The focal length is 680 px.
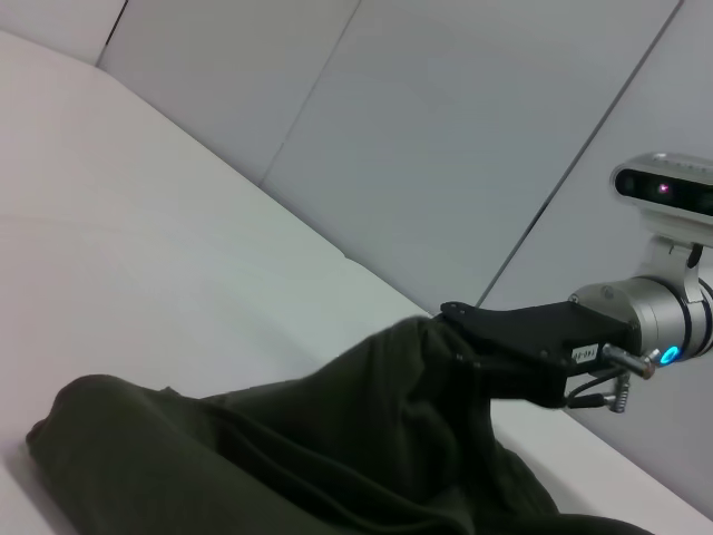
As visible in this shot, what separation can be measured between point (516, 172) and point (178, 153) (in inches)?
17.93

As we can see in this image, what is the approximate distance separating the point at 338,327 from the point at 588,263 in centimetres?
35.5

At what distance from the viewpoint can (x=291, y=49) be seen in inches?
39.57

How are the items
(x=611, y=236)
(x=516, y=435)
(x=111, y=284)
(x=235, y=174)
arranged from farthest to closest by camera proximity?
(x=235, y=174), (x=611, y=236), (x=516, y=435), (x=111, y=284)

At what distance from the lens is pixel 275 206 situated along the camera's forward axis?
0.982 meters

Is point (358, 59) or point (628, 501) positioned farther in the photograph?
point (358, 59)

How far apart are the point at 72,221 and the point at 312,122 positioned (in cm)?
52.4

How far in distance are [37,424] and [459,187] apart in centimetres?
68.5

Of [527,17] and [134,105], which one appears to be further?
[134,105]

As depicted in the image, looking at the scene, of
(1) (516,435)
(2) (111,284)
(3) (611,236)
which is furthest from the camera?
(3) (611,236)

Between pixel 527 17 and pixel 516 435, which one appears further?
pixel 527 17

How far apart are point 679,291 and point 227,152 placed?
2.505 ft

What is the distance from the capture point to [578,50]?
0.828m

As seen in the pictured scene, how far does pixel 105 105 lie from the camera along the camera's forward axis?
95.2 cm

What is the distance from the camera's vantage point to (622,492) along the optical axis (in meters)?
0.664

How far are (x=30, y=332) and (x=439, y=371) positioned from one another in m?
0.215

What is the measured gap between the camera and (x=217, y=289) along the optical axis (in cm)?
56.1

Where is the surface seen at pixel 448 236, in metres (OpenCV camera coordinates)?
(0.132, -0.047, 0.902)

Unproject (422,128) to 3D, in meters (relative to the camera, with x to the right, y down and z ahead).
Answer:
(0.100, -0.194, 0.916)

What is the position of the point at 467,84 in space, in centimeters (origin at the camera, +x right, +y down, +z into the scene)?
(15.4, -24.5, 88.9)

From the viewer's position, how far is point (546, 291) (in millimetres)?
847

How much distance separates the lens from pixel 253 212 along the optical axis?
87.4 centimetres

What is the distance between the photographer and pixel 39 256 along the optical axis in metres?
0.444
